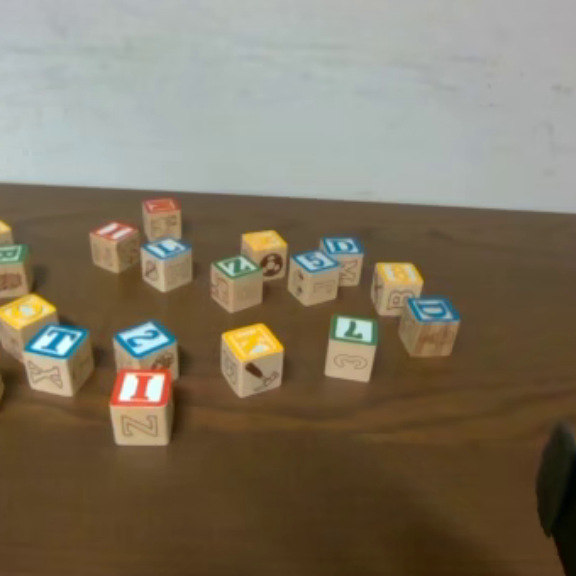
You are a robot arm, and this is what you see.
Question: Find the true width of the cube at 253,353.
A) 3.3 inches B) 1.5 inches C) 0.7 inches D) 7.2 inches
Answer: B

